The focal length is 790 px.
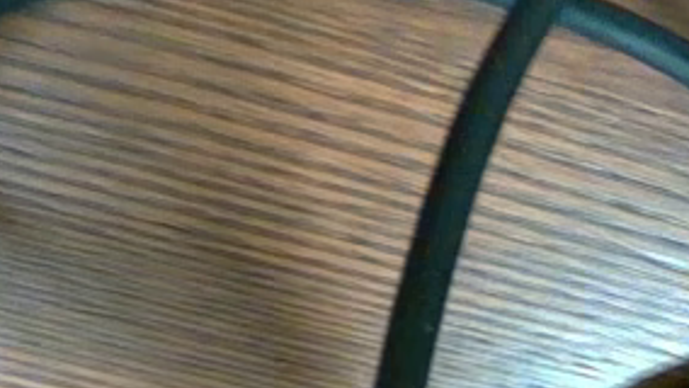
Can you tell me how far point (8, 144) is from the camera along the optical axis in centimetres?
9.2

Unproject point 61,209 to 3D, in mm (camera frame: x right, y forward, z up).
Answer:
(-34, 95, -2)

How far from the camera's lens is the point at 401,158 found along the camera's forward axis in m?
0.093

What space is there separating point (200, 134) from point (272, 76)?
1.1 centimetres

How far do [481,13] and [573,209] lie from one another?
2.6 cm

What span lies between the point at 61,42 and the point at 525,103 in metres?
0.053

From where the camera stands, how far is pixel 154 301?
99 millimetres

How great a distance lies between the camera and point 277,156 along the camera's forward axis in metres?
0.093

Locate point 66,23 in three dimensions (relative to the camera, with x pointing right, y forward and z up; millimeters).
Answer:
(-31, 88, 19)

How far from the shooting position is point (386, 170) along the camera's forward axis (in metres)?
0.094

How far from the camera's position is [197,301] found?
0.324 ft

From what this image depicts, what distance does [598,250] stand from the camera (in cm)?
9.7

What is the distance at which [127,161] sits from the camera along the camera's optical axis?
0.305ft

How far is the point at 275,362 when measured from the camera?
0.101m

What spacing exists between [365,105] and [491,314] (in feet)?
0.103

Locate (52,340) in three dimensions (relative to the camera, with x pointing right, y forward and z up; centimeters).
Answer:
(-3.7, 10.0, -1.9)

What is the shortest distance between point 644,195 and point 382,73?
3.5 centimetres

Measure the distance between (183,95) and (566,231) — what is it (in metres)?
0.049
